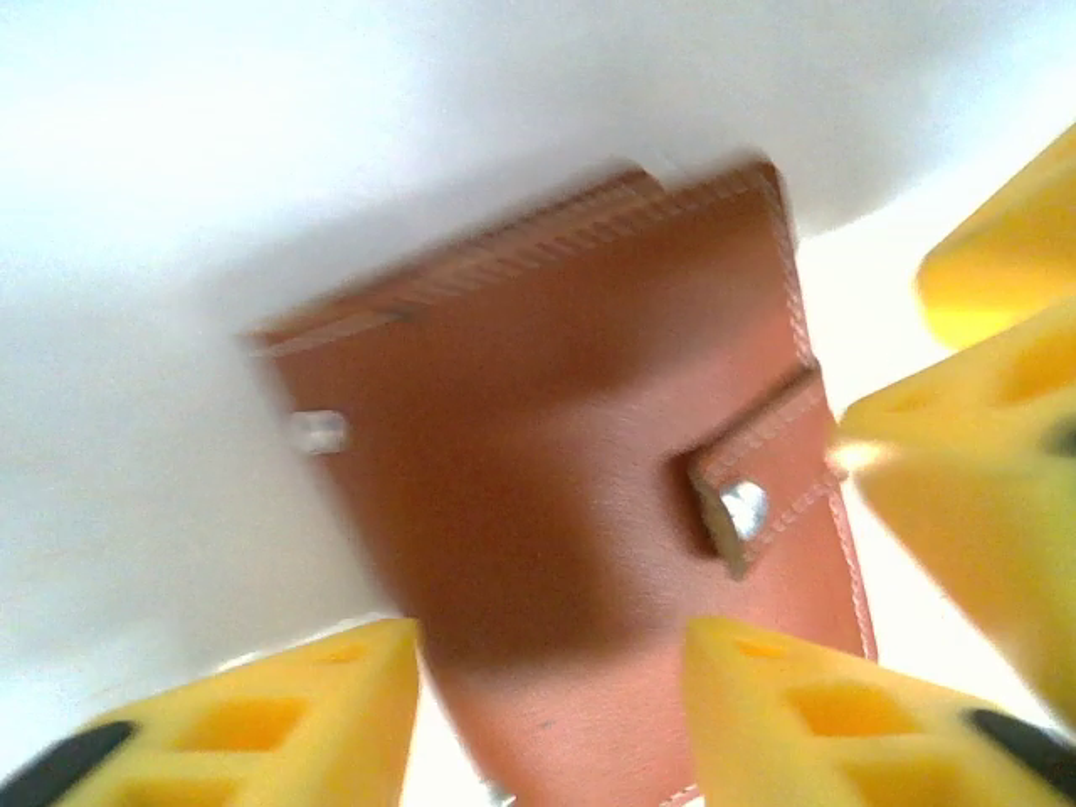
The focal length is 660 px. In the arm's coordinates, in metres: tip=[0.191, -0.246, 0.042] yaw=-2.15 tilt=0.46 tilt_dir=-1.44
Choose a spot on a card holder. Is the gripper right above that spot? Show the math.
Card holder: at (574, 486)
Where the gripper would land: (507, 592)
Offset right in the image: about 0.012 m
Offset up in the image: about 0.017 m
Image right, in the arm's axes = (cos(yaw), sin(yaw)) = (cos(-2.15), sin(-2.15)) = (-0.547, -0.837)
Image up, in the arm's axes = (-sin(yaw), cos(yaw)) = (0.837, -0.547)
Move = offset right * image right + offset up * image up = 0.012 * (-0.547, -0.837) + 0.017 * (0.837, -0.547) = (0.008, -0.019) m
Target = tip + move = (0.191, -0.246) + (0.008, -0.019) = (0.199, -0.265) m
Distance to move = sqrt(0.008^2 + (-0.019)^2) = 0.021 m
Lined up (within 0.02 m)? 0.021 >= 0.02, so no
